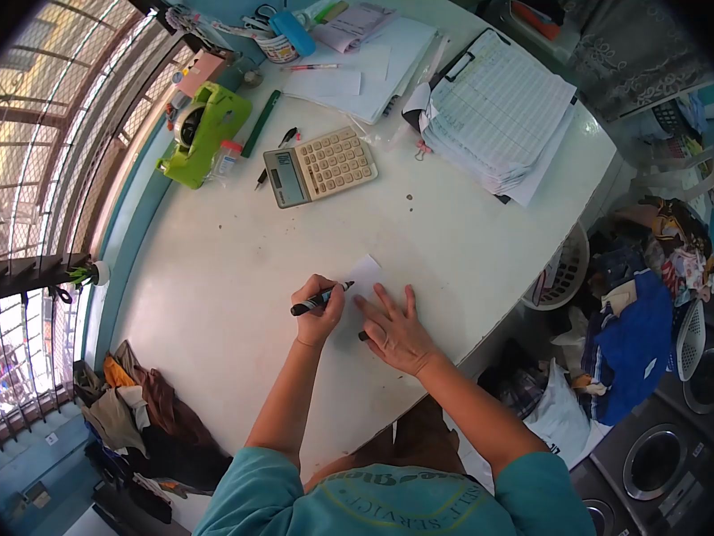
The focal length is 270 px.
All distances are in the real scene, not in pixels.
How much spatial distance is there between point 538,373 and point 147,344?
122.0 centimetres

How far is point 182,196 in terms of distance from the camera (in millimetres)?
482

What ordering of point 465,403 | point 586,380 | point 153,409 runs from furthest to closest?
point 586,380, point 153,409, point 465,403

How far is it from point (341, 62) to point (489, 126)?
288 mm

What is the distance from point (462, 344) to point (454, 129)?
15.04 inches

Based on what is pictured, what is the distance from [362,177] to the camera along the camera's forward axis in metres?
0.43

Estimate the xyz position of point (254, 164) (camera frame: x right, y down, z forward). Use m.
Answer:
(-0.191, -0.198, 0.465)

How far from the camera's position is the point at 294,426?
1.253 feet

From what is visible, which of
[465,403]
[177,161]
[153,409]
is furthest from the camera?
[153,409]

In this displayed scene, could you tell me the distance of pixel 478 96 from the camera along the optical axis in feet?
1.29

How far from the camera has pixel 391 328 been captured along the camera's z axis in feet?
1.40

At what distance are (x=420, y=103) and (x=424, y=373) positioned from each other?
436 millimetres

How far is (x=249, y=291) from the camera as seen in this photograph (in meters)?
0.50

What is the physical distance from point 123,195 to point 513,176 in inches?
30.74

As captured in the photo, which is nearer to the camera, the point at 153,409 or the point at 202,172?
the point at 202,172

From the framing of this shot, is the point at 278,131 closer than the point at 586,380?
Yes

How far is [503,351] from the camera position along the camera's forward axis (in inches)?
37.09

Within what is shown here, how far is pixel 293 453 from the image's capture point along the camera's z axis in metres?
0.37

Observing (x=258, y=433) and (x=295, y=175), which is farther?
(x=295, y=175)

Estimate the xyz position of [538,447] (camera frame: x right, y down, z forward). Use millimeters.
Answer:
(238, 226, 237)

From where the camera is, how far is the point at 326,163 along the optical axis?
437 millimetres

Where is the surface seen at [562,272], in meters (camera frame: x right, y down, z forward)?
(0.794, 0.001, 0.838)

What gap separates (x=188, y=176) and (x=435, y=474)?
0.64 meters
